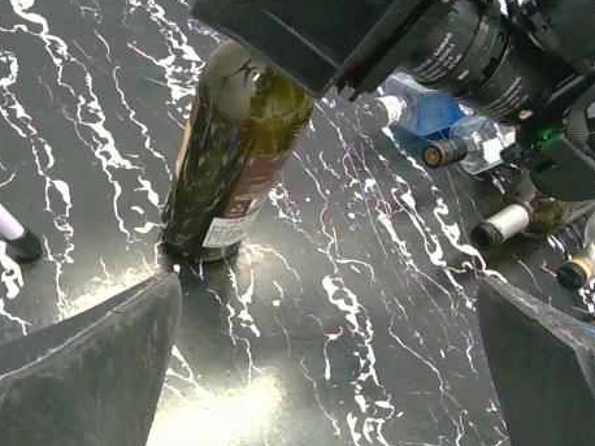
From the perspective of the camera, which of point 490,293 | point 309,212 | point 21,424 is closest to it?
point 21,424

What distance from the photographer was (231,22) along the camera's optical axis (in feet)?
0.845

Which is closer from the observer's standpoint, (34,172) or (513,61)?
(513,61)

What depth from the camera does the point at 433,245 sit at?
54.2 centimetres

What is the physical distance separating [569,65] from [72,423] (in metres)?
0.291

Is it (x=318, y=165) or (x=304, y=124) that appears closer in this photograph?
(x=304, y=124)

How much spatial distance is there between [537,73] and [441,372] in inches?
11.15

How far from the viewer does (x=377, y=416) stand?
1.370ft

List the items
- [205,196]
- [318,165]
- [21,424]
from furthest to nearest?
[318,165] > [205,196] > [21,424]

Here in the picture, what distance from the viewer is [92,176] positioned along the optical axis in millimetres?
474

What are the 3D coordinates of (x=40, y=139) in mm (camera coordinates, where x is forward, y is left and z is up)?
(481, 234, 76)

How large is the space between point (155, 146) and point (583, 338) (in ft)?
1.558

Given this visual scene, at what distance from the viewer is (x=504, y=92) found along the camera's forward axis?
28.5cm

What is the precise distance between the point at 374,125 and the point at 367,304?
0.825ft

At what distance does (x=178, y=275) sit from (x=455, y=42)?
0.294 m

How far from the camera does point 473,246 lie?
560 mm

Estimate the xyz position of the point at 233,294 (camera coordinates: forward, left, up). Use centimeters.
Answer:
(44.5, 5.5, -6.2)

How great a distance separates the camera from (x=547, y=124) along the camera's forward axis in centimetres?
29.4

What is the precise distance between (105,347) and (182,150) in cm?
27.6

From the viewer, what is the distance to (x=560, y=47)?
10.26 inches

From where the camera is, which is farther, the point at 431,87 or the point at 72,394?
the point at 431,87

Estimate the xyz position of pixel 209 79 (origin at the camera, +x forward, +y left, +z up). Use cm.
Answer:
(30.5, 5.1, 8.4)

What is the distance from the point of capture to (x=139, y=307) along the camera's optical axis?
122 millimetres
